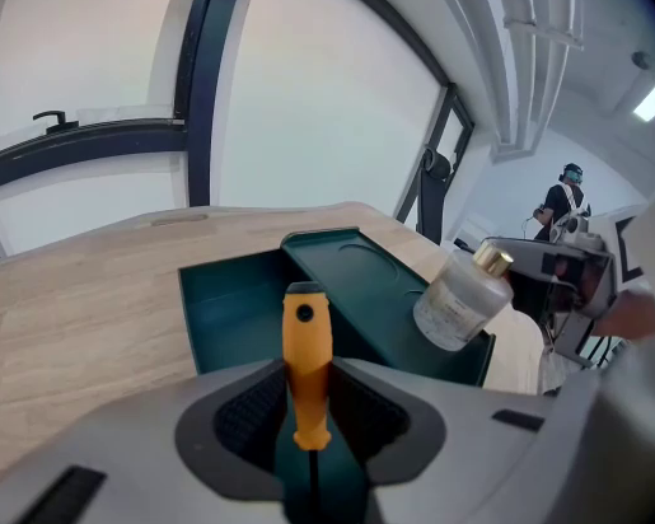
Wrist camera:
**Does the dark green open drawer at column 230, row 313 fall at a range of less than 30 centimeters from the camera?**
Yep

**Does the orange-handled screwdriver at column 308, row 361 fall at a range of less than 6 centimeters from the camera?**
Nope

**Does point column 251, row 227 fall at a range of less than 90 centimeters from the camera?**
Yep

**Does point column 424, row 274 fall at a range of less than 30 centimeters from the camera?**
Nope

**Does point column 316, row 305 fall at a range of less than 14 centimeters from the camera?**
Yep

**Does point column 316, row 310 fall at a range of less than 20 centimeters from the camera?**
Yep

